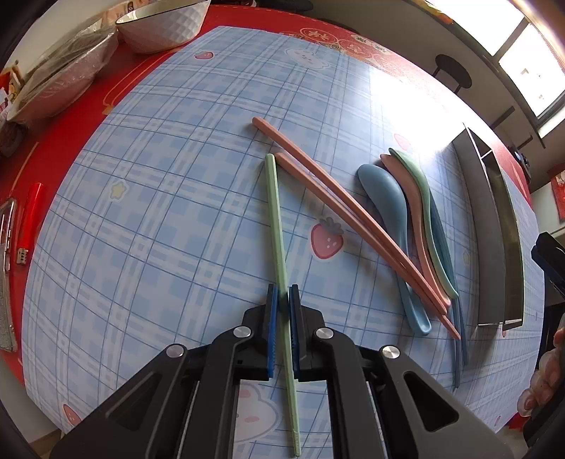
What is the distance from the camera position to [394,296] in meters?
0.144

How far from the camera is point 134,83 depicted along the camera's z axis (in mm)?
165

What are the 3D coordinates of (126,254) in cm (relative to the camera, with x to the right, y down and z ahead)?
(-10.3, 1.3, 11.9)

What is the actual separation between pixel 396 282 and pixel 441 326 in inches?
2.89

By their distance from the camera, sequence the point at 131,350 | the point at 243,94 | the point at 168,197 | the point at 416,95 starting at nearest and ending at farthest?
the point at 131,350, the point at 168,197, the point at 243,94, the point at 416,95

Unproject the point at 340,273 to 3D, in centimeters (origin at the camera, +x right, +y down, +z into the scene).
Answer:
(4.0, 2.6, 14.2)

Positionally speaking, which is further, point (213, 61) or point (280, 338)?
point (213, 61)

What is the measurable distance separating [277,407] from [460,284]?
20.2 cm

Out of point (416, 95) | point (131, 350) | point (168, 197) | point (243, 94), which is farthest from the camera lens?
point (416, 95)

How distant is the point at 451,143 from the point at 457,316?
0.255 meters

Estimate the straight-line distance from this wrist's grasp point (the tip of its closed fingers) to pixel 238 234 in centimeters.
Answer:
4.4

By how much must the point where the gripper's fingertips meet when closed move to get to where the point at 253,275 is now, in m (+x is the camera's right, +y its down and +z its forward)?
(-0.017, -0.010, 0.001)

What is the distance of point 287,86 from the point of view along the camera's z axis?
0.631 feet

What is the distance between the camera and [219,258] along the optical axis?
13.0 centimetres

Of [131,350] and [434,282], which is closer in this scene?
[131,350]

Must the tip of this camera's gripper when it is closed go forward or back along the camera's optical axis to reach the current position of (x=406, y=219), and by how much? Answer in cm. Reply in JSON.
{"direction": "forward", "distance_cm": 2.0}

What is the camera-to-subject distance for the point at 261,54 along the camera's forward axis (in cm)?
21.0

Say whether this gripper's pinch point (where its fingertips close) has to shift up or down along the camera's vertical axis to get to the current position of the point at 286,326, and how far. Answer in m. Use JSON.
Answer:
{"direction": "down", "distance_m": 0.019}

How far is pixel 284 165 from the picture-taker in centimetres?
15.5

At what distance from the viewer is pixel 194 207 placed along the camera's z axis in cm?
13.7

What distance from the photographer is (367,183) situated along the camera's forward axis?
0.515 ft

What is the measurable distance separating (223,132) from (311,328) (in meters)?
0.156

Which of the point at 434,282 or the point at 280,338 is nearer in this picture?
the point at 280,338

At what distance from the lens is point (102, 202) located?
0.124 m

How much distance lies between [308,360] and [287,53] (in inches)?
13.05

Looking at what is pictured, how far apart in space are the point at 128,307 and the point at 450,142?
16.75 inches

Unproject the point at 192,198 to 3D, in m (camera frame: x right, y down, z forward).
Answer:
(-0.060, -0.025, 0.139)
